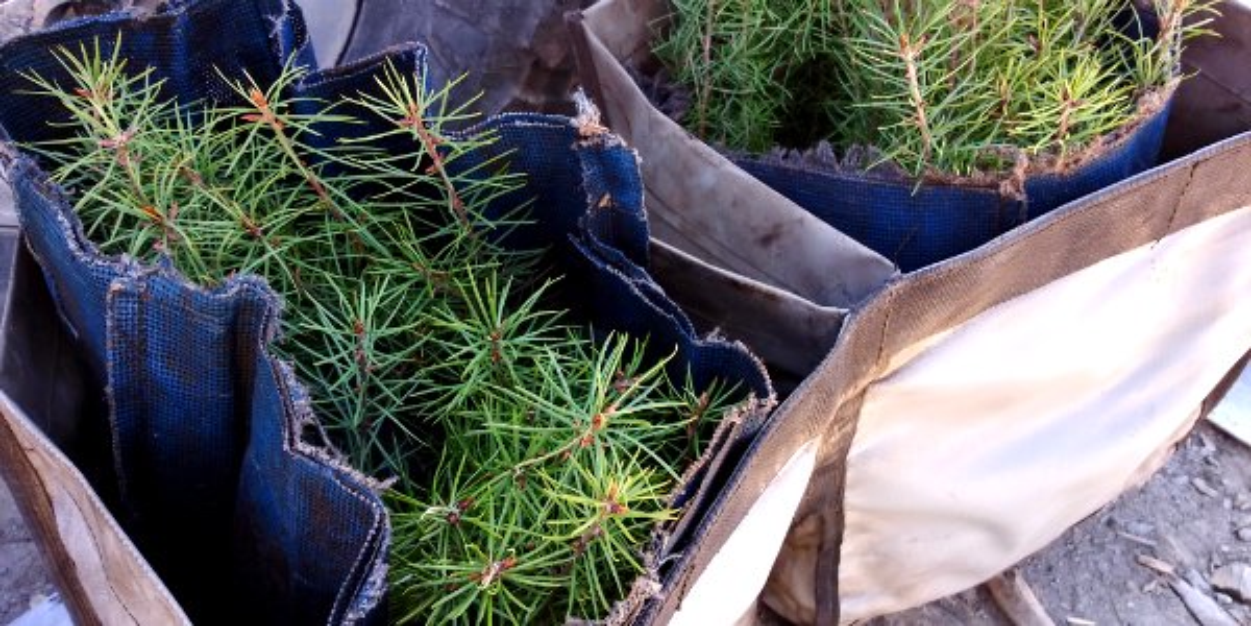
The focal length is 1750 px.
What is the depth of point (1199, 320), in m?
1.168
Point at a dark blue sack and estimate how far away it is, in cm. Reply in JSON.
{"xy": [943, 207], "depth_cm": 103.1}
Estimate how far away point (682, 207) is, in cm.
107.8
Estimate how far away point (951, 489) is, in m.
1.123
